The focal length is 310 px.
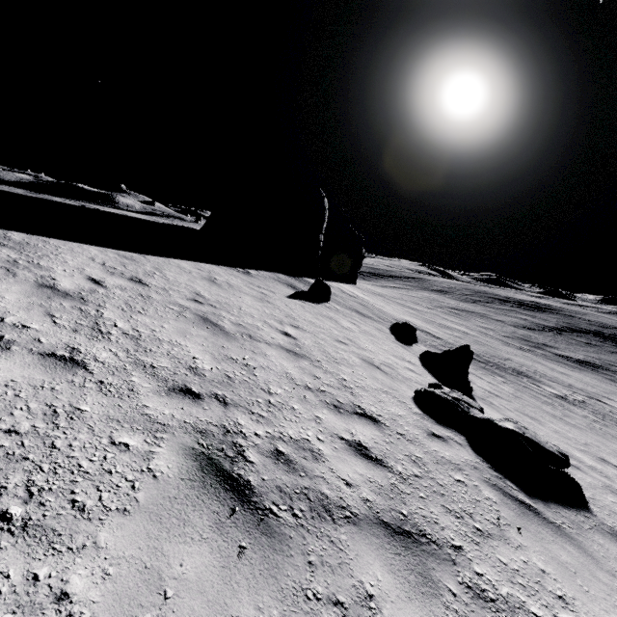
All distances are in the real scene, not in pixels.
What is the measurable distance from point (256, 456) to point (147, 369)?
1847 mm

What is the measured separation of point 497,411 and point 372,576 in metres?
8.30

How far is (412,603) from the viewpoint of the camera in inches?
90.6

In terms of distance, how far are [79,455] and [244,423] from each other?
5.26 feet

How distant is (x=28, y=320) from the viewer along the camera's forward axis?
393cm

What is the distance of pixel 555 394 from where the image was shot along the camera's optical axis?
16.1 m

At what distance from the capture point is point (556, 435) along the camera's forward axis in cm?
887

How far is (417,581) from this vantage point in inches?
98.3

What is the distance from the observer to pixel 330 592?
2.15 meters

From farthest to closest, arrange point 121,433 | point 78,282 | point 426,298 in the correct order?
point 426,298 > point 78,282 > point 121,433

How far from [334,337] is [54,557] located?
778 centimetres

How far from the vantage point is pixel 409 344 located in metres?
13.9

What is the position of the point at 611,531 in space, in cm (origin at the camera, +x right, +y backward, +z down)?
(454, -462, 334)

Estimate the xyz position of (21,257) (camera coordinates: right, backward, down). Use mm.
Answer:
(-5418, -5828, -956)

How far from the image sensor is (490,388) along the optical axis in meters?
11.8

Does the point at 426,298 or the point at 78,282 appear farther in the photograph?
the point at 426,298

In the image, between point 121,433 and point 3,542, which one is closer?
point 3,542

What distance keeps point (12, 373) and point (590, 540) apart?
715cm

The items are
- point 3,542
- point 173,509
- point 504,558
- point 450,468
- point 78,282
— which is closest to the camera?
point 3,542

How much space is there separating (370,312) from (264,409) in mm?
15906

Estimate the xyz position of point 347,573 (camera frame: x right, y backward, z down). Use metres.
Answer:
(0.30, -2.34, 2.01)

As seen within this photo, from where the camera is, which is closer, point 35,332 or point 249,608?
point 249,608

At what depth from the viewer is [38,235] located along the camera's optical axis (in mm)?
7523
